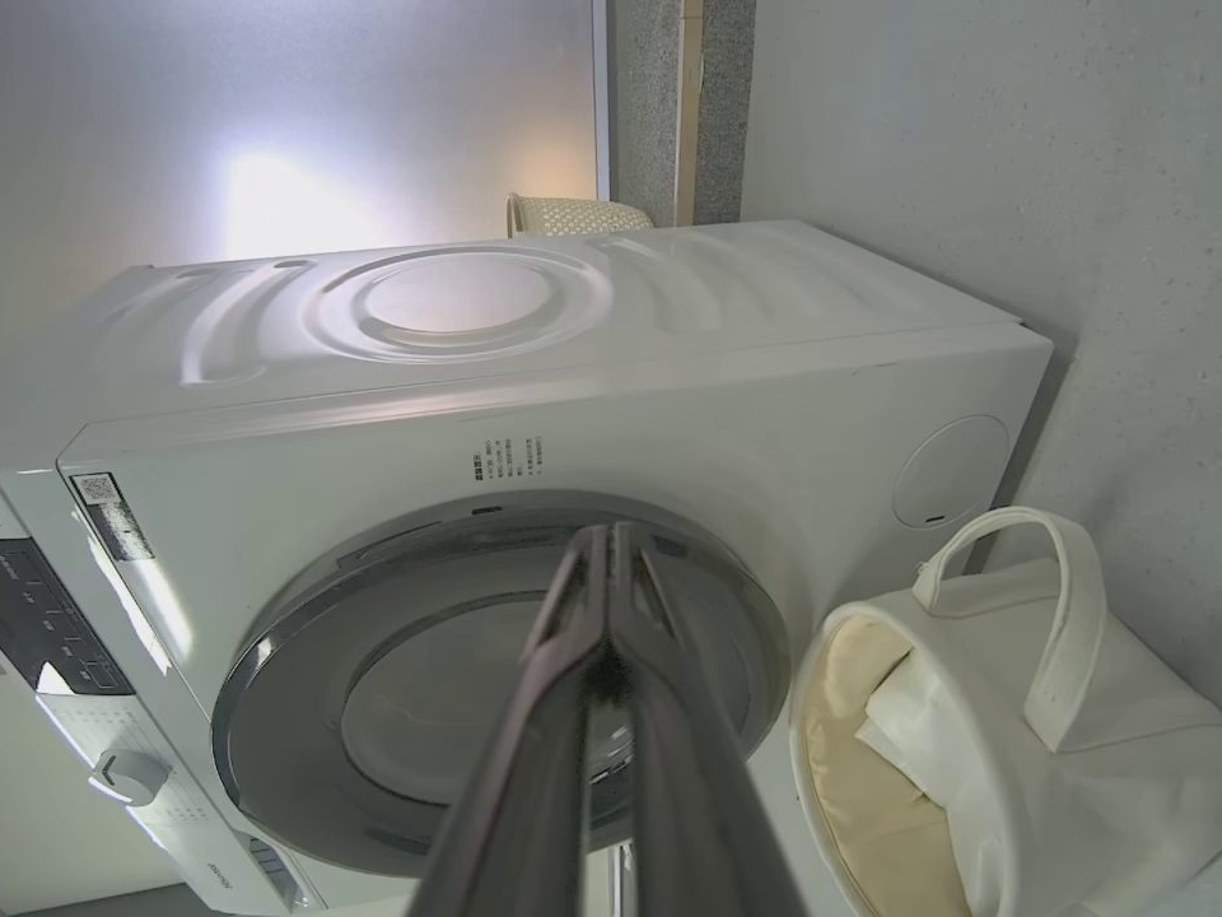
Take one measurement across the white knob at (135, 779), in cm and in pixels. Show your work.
Actual span ≈ 5.7 cm
Edge pixels: (99, 759), (157, 792)
Apparent span = √((157 − 99)² + (792 − 759)²) = 67 px
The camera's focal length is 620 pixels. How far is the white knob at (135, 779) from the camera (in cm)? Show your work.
Distance from the camera = focal length × actual span / apparent span = 620 × 5.7 / 67 = 52.7 cm
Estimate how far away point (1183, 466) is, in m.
0.42
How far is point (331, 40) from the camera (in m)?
1.07
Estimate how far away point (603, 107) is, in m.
1.16
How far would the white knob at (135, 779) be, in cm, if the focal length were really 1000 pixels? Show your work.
Distance from the camera = focal length × actual span / apparent span = 1000 × 5.7 / 67 = 85.1 cm
